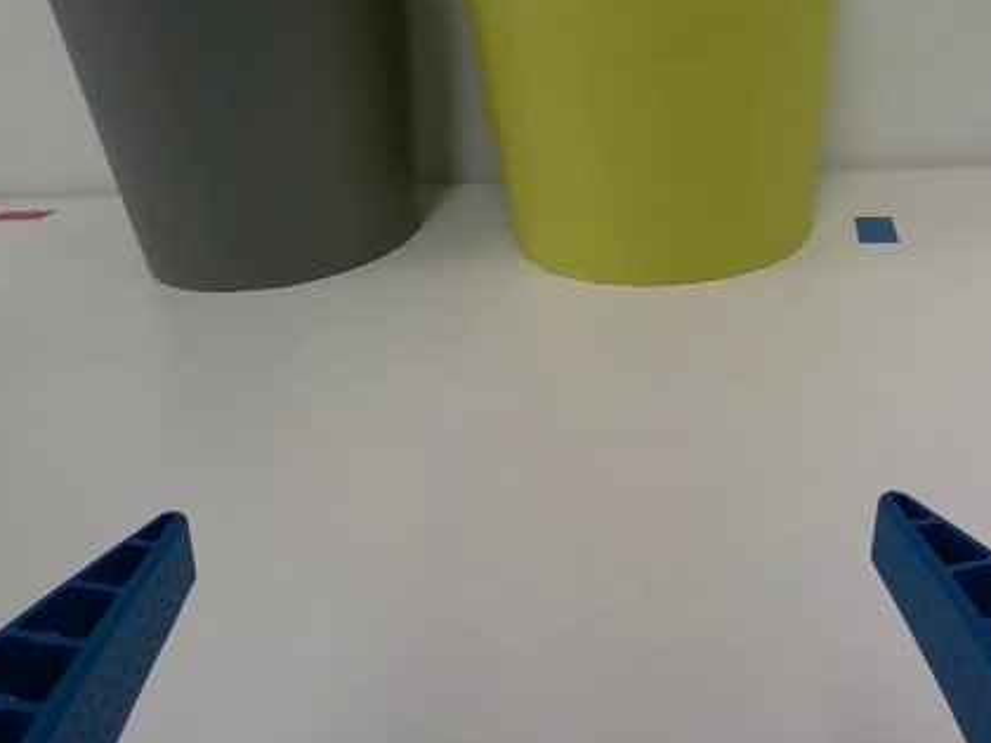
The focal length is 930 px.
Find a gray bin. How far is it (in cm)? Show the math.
Position in the image: (232, 20)
Edge pixels: (68, 47), (403, 34)
Apparent size = sqrt((403 - 68)^2 + (47 - 34)^2) = 335 px
Physical size: about 16.3 cm
Depth = focal length * physical size / apparent size = 930 * 16.3 / 335 = 45.3 cm
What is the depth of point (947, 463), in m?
0.289
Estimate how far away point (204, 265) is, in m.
0.476
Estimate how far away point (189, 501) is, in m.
0.307
